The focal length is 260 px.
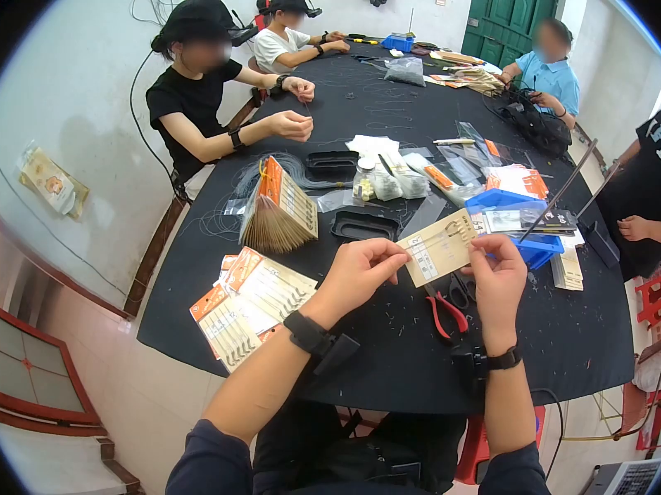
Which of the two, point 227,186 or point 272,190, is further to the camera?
point 227,186

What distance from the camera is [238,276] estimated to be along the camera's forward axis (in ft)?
1.258

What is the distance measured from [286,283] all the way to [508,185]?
537 millimetres

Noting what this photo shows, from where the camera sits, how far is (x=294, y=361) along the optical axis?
281 mm

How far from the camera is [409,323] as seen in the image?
351 millimetres

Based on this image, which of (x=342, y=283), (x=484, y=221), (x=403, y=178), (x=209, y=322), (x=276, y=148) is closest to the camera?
(x=342, y=283)

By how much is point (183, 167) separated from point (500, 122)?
109.8 centimetres

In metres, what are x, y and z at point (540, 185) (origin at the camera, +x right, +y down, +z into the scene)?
(0.545, -0.176, 0.482)

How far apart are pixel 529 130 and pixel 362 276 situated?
0.800 meters

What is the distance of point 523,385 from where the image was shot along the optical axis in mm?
225

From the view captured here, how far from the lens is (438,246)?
318 mm

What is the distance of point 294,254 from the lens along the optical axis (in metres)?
0.421

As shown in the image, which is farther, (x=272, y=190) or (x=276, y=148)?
(x=276, y=148)

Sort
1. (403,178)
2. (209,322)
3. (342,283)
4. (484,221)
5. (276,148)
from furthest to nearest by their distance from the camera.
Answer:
(276,148), (403,178), (484,221), (209,322), (342,283)

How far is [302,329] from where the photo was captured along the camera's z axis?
0.282 m

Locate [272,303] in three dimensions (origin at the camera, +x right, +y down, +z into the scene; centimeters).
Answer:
(-8.6, 8.3, 36.6)

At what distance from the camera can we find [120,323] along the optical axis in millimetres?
946

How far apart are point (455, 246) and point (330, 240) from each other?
0.665 ft

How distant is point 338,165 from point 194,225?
31.8 cm

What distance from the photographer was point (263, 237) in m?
0.388

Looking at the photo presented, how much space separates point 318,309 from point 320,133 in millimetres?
470

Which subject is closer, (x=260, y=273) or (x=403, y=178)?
(x=260, y=273)

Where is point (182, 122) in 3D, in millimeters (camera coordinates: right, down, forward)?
(-383, -329, 517)
